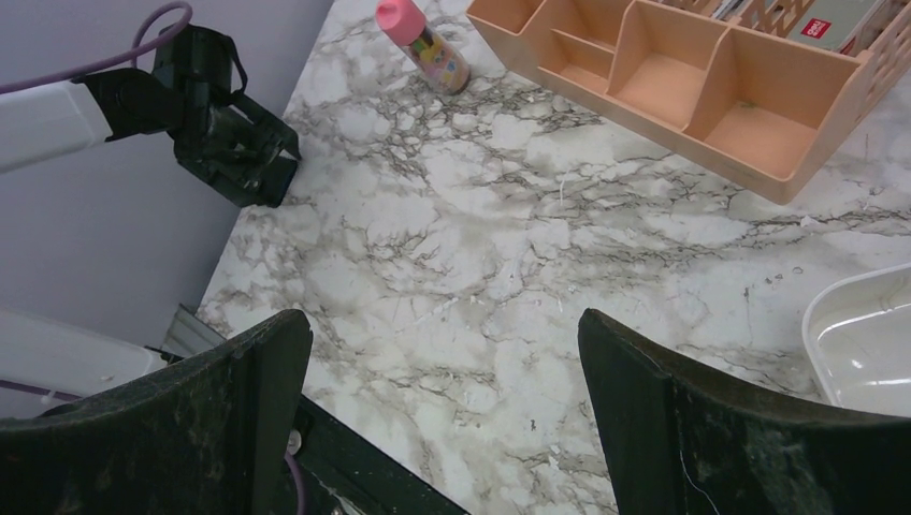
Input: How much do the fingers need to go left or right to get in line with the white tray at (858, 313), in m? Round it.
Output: 0.26 m right
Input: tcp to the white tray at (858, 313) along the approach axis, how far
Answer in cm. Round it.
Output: ~8 cm
